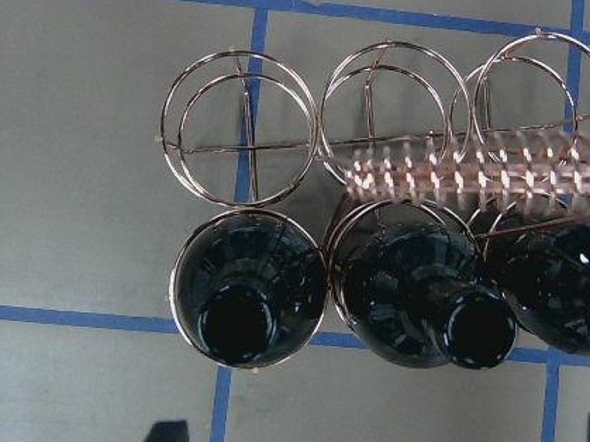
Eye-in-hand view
The camera depth at the spot at (207, 99) is 18.5 in.
Along the camera's viewing axis, the spot at (104, 193) is 18.6 in out.
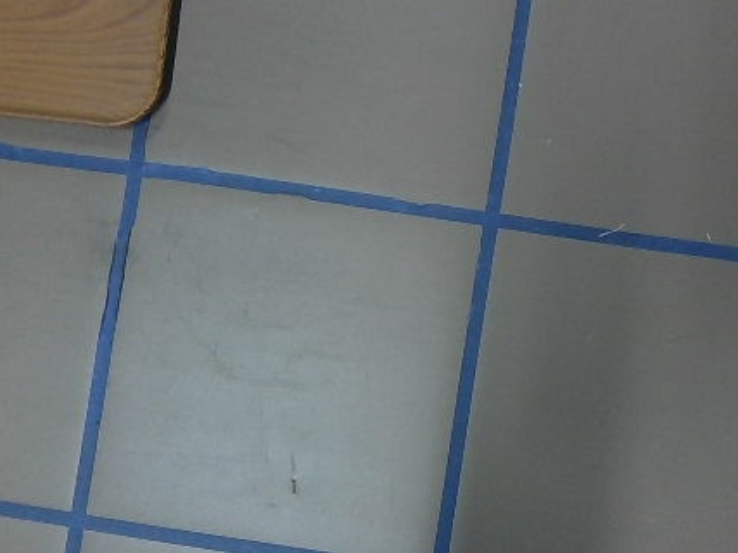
The camera depth at the spot at (97, 230) is 21.6 in.
Along the camera's viewing axis, the spot at (460, 353) is 20.8 in out.
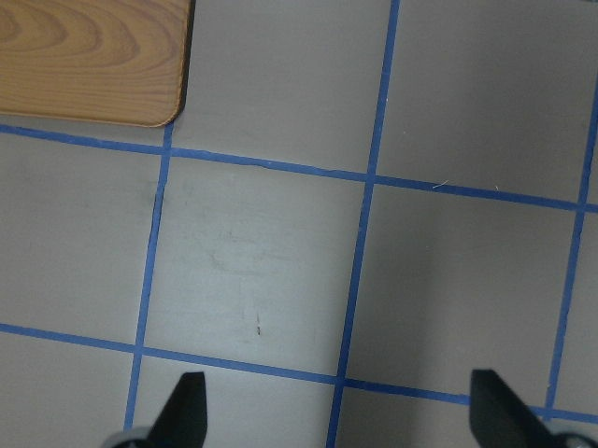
The camera depth at the spot at (85, 19) is 20.1 in.
Along the camera's viewing axis, the spot at (68, 85) is 20.2 in out.
